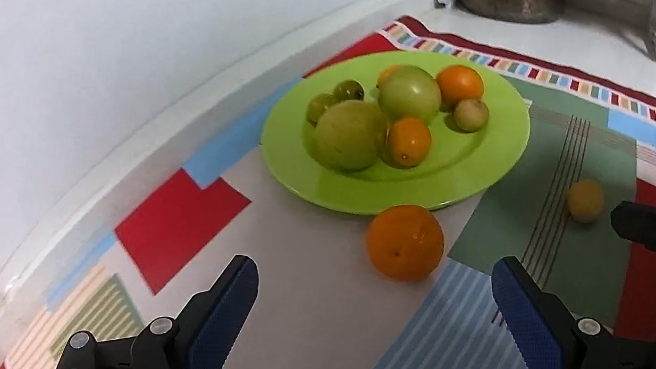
[request] Which image direction, right or left, takes a centred tool away from the green plate located at (x=506, y=140)?
[reply] left
[request] Is the green plate located at (x=506, y=140) more or less of a hazard to an arm working on the left side of the view than to one on the right?
[reply] less
